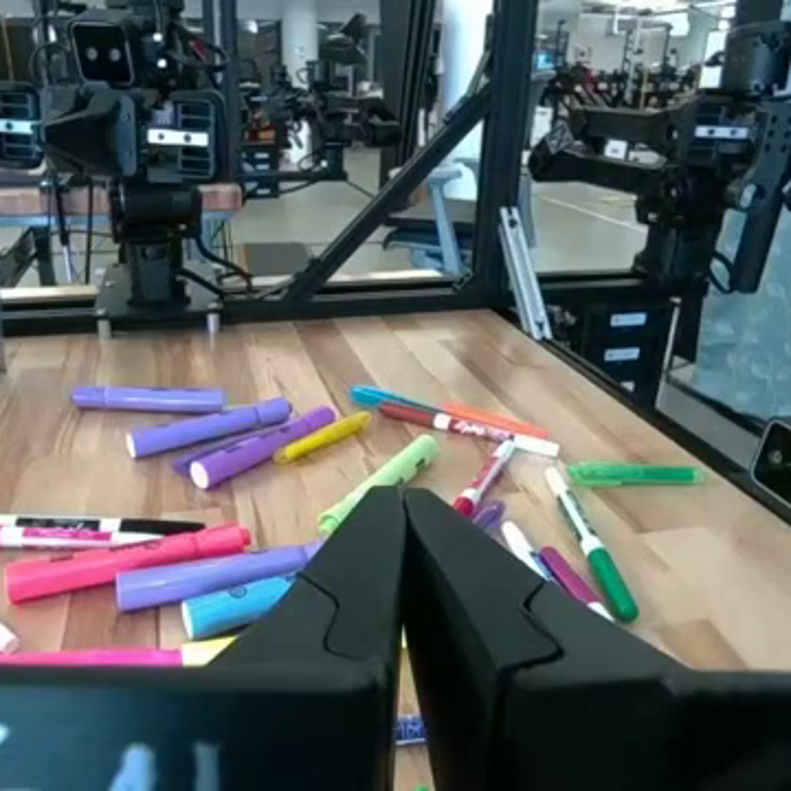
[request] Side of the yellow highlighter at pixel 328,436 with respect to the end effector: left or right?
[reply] left
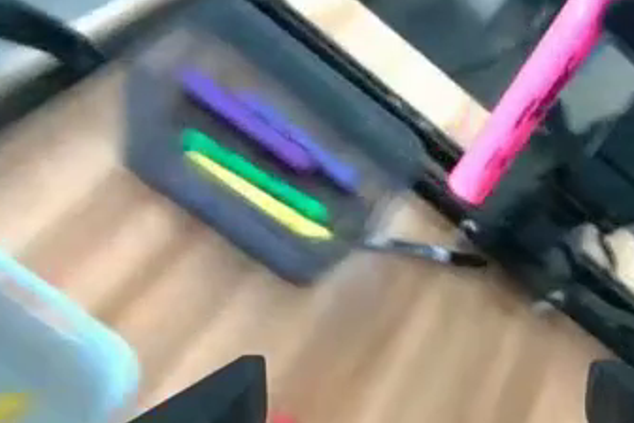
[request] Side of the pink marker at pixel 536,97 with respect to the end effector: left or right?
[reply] right
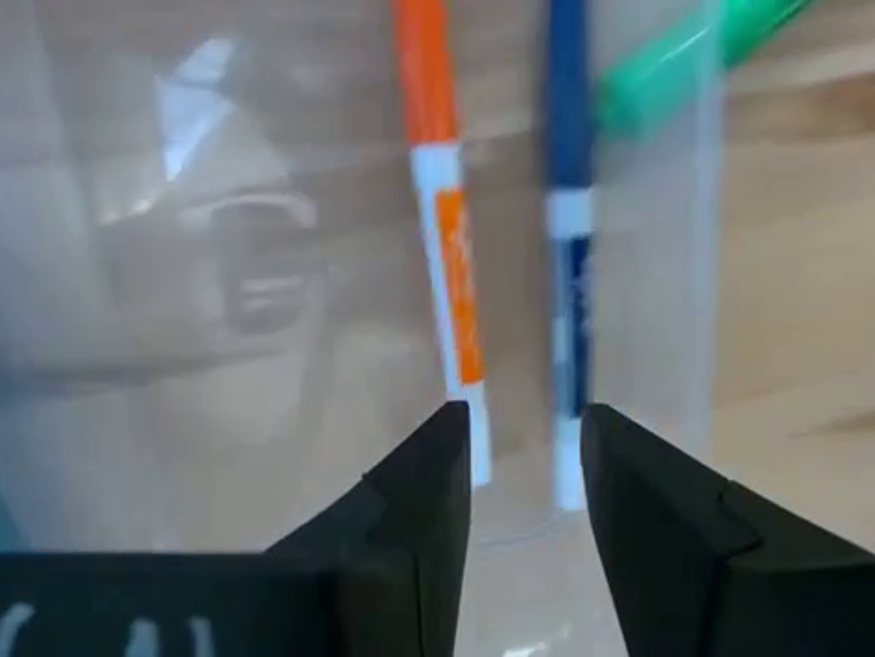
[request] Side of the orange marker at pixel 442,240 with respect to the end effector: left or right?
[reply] left
